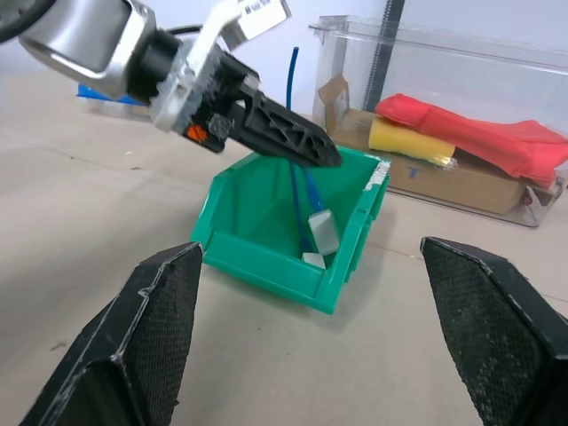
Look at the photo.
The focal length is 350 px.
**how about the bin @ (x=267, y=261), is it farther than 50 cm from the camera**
No

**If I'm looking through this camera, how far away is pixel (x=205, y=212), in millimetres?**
It's about 232 mm away.

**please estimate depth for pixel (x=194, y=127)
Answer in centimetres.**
21.1 cm, roughly.

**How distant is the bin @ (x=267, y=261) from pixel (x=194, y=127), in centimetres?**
It's about 9.6 cm.

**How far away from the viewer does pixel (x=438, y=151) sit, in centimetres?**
It's 40.8 cm away.

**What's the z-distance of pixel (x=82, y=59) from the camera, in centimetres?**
About 18.4 cm from the camera.

